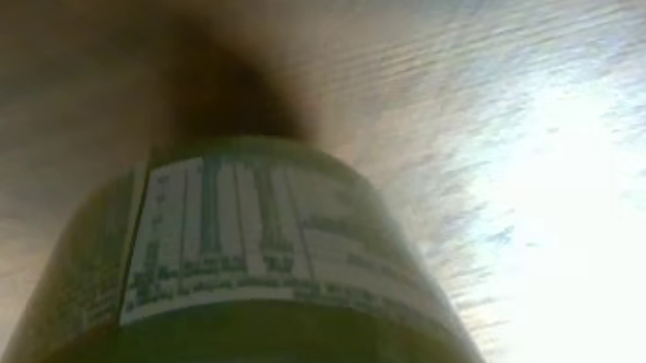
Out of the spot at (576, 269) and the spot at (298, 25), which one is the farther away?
the spot at (576, 269)
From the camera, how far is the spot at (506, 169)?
approx. 5.3 inches
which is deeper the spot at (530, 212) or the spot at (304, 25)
the spot at (530, 212)
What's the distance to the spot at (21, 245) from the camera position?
approx. 5.1 inches
